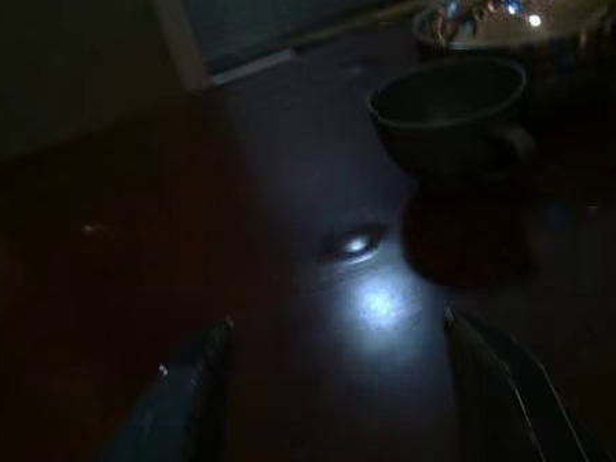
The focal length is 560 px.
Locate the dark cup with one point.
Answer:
(447, 112)

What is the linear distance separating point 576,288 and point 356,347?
11.0cm

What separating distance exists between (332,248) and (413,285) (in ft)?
0.217

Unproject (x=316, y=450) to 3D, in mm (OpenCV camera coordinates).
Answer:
(4, 91, 228)

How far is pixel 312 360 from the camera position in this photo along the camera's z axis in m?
0.274

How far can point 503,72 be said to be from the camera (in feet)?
1.217

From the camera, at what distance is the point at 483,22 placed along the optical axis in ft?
1.581

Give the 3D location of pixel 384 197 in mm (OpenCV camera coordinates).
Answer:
(52, -23, 387)

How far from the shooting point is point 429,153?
13.73 inches

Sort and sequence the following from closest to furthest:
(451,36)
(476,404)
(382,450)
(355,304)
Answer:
(476,404) < (382,450) < (355,304) < (451,36)

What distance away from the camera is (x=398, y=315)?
28.8cm

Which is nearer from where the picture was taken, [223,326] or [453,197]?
[223,326]

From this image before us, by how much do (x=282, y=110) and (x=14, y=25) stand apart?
614mm

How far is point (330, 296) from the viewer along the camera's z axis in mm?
314

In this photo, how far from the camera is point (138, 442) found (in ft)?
0.233

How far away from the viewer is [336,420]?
239mm

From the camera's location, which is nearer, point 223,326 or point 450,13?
point 223,326

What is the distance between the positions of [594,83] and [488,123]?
0.396 feet
